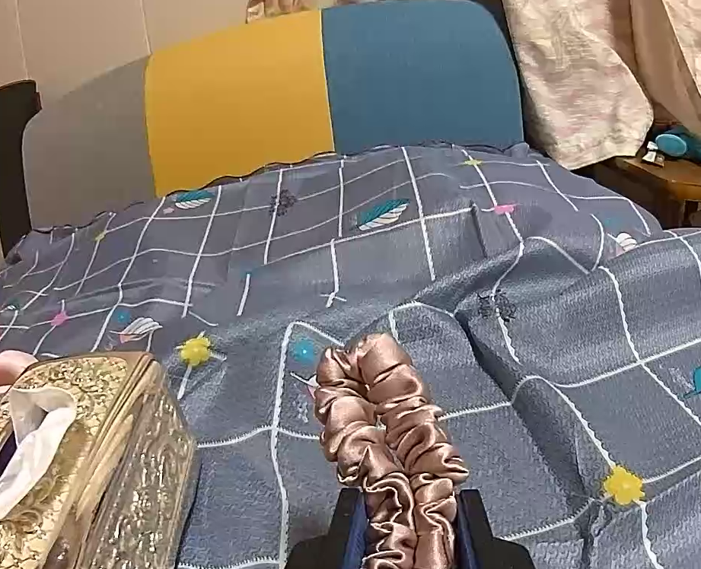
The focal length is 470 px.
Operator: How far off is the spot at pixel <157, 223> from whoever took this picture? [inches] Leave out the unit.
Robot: 28
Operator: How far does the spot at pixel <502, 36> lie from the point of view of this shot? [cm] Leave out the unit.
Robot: 82
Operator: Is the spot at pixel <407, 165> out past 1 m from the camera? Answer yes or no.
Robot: No
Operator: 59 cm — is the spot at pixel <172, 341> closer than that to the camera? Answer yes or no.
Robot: Yes
